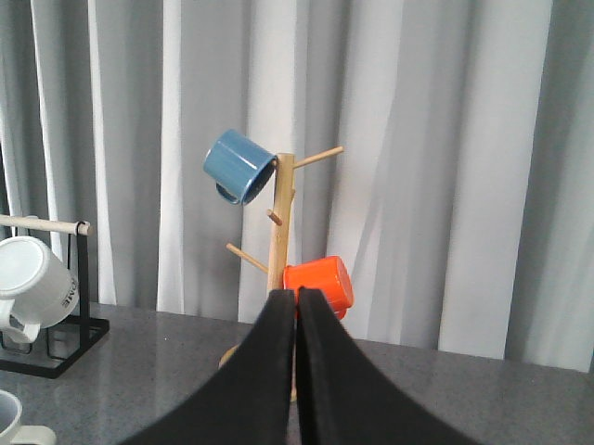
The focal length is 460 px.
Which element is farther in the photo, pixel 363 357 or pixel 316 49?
pixel 316 49

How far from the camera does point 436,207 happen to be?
673 mm

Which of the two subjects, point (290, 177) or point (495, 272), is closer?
point (290, 177)

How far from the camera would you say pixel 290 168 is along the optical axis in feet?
1.771

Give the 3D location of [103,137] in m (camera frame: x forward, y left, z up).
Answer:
(0.703, 0.291, 0.113)

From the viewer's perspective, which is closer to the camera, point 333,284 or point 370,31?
point 333,284

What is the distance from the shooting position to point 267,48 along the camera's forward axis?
25.54 inches

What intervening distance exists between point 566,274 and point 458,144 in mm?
235

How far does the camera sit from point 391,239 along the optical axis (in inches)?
26.25

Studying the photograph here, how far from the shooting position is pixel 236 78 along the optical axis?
2.233 ft

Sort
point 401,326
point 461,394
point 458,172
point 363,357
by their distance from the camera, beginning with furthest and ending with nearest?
point 401,326
point 458,172
point 461,394
point 363,357

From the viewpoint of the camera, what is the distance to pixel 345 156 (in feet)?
2.149

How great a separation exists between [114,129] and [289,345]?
2.300ft

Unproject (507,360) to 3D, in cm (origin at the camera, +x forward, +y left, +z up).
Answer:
(69.2, -32.0, -22.3)

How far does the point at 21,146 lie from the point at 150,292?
0.317 m

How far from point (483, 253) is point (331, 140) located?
0.886 feet

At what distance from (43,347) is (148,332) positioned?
0.449ft

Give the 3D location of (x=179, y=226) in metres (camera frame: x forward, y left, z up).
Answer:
(0.714, 0.178, -0.023)

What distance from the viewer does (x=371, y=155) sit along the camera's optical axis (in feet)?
2.095

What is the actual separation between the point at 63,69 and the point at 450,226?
0.638 m

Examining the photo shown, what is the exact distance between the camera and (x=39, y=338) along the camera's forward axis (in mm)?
635

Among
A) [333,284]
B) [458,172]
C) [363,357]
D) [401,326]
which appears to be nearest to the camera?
[363,357]

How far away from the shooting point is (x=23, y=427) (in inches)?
14.16
